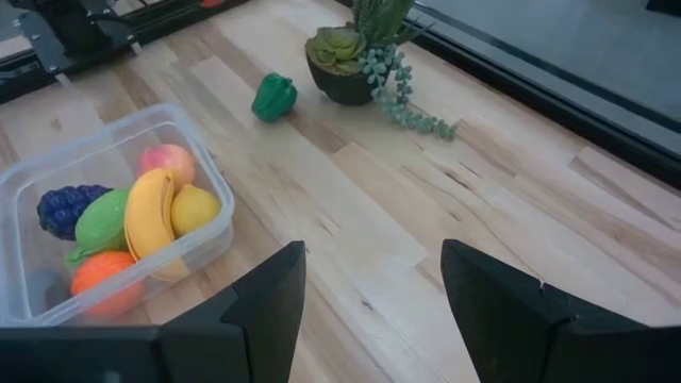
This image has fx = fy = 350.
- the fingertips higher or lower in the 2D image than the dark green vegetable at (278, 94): lower
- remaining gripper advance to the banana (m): 0.15
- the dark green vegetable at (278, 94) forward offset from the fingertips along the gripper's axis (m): 0.31
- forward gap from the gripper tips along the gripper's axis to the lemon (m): 0.18
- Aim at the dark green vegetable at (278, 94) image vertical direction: up
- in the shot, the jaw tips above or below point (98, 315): above
